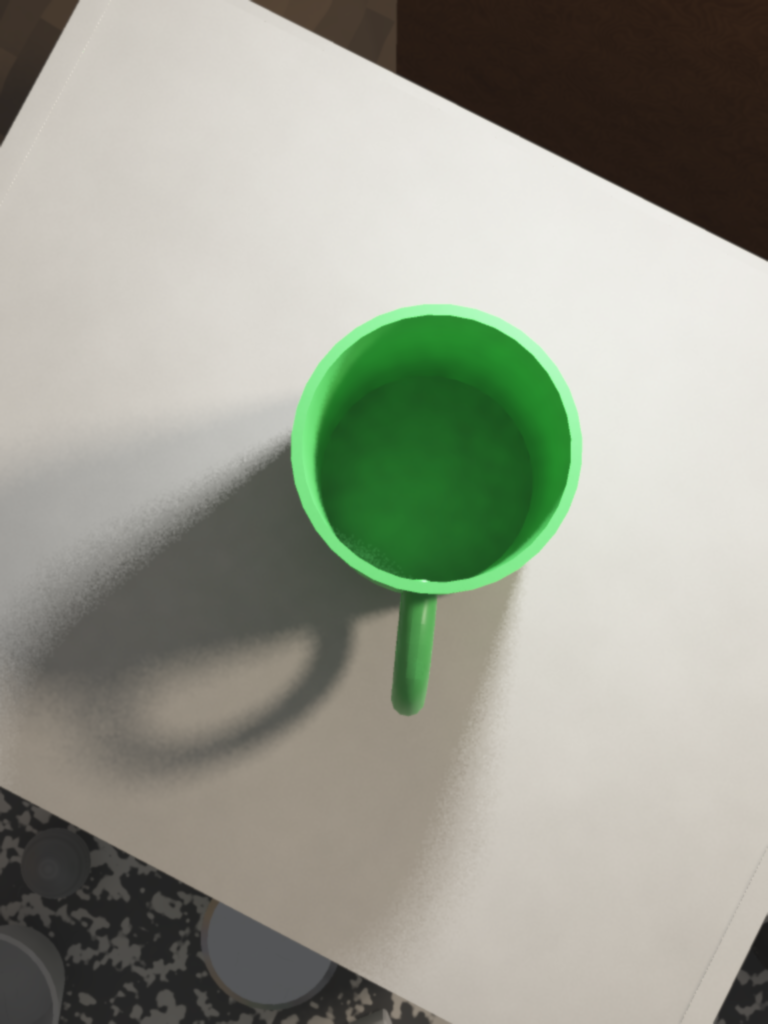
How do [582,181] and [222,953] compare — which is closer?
[582,181]

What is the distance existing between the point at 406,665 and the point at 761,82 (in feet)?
2.265

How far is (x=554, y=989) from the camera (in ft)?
1.651

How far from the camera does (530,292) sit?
518 millimetres

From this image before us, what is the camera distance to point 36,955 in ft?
2.635

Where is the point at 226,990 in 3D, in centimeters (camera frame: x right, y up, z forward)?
(-8.1, -24.8, 77.0)

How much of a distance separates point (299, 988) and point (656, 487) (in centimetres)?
38.5

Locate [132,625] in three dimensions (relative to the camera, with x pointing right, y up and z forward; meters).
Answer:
(-0.086, -0.039, 0.511)

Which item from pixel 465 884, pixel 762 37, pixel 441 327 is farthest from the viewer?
pixel 762 37

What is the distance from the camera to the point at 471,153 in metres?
0.521

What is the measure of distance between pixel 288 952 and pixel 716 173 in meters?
0.700

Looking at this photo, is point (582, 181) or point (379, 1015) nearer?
point (582, 181)

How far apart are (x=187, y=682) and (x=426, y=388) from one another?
0.426 feet

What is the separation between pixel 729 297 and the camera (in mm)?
518

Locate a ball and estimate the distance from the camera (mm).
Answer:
(55,863), 842 mm

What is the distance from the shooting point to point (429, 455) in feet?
1.675

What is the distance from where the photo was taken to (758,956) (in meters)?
0.858

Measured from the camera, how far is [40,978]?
873 mm
